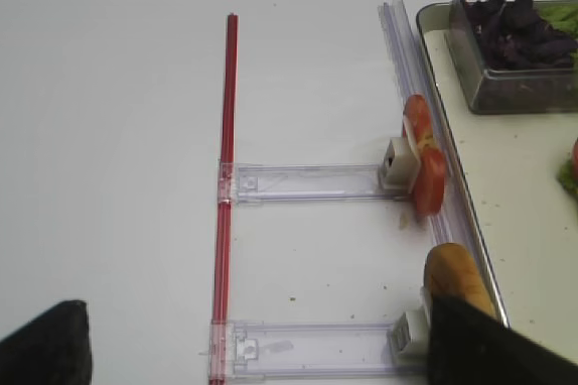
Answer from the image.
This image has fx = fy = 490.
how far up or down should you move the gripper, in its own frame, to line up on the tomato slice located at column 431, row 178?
2.7 centimeters down.
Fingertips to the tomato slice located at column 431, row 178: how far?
About 25.0 centimeters.
